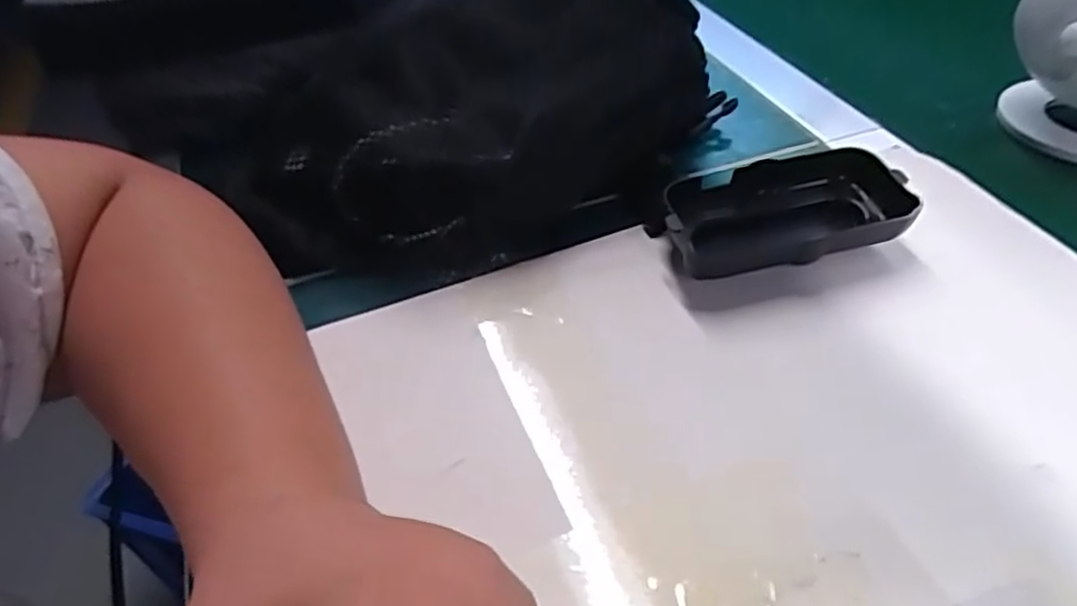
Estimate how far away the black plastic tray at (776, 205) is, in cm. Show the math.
Edges: (666, 233), (913, 192)
Real span ≈ 11.7 cm
Apparent span = √((913 − 666)² + (233 − 192)²) = 250 px
Focal length ≈ 720 px
Depth = focal length × real span ÷ apparent span = 720 × 11.7 ÷ 250 = 33.7 cm
